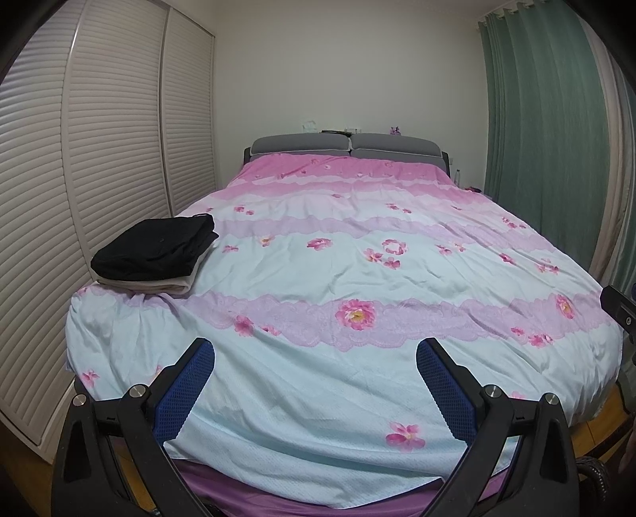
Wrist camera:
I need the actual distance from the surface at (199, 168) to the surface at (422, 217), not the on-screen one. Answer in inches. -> 80.2
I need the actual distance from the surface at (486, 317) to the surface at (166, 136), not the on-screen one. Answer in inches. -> 82.1
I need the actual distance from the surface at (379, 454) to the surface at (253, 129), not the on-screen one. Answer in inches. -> 103.4
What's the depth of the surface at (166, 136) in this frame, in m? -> 1.384
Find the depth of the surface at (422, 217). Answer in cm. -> 78.0
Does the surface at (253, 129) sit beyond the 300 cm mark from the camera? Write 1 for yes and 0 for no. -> 0
